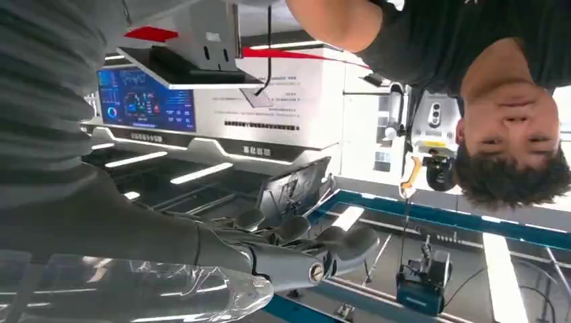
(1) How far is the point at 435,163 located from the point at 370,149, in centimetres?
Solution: 415.2 centimetres.
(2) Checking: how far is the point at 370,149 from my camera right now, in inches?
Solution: 229.1 inches.
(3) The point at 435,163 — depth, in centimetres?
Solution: 175.0 centimetres.
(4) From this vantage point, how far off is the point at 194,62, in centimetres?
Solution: 104.8 centimetres.
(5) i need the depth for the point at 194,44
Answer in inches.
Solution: 40.8 inches.
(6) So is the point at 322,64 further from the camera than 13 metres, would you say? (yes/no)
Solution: No.
